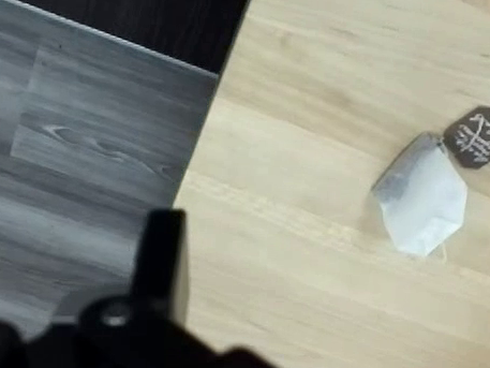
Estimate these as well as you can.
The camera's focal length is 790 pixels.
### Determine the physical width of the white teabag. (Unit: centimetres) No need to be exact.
4 centimetres

